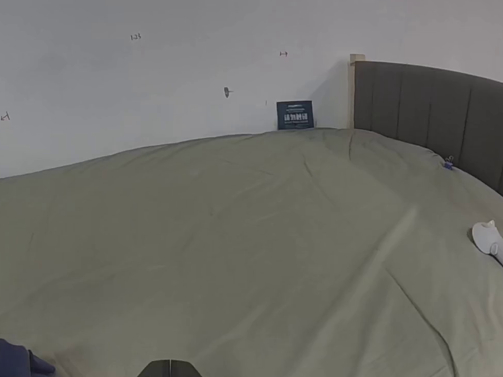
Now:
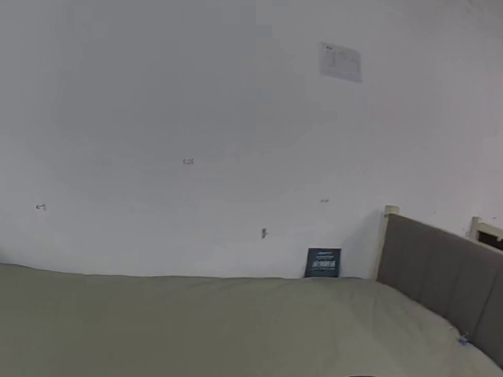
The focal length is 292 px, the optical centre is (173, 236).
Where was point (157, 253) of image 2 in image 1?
[124, 130]
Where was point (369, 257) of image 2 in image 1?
[342, 107]
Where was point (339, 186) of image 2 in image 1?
[296, 39]
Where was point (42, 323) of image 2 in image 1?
[17, 206]
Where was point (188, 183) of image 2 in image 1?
[140, 56]
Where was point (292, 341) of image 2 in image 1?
[261, 171]
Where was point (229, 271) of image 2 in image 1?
[198, 135]
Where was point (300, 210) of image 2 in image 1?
[259, 64]
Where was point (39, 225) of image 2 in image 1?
[7, 135]
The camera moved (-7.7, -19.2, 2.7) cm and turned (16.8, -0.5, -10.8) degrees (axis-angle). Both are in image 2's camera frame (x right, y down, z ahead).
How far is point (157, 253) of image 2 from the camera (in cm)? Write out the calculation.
In image 1: (124, 130)
Lens distortion: too large to triangulate
Depth ~ 123.7 cm
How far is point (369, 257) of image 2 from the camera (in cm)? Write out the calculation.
In image 1: (342, 107)
Lens distortion: too large to triangulate
Depth ~ 121.4 cm
